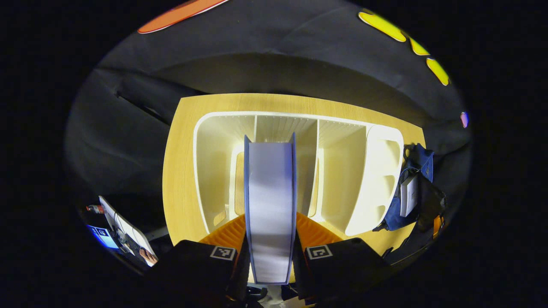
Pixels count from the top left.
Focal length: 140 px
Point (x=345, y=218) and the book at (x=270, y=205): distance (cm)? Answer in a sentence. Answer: The actual distance between point (x=345, y=218) and the book at (x=270, y=205) is close to 17.4 centimeters.
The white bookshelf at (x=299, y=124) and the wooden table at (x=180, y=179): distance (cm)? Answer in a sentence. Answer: The actual distance between the white bookshelf at (x=299, y=124) and the wooden table at (x=180, y=179) is close to 34.1 centimeters.
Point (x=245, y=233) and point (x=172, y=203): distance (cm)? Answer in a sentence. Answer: The actual distance between point (x=245, y=233) and point (x=172, y=203) is close to 34.3 centimeters.
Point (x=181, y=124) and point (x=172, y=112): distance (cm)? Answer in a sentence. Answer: The actual distance between point (x=181, y=124) and point (x=172, y=112) is close to 20.8 centimeters.
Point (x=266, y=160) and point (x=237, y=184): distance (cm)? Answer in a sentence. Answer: The actual distance between point (x=266, y=160) and point (x=237, y=184) is close to 21.9 centimeters.
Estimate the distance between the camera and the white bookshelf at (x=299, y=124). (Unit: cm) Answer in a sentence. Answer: As far as I can tell, the white bookshelf at (x=299, y=124) is 17.2 centimeters from the camera.
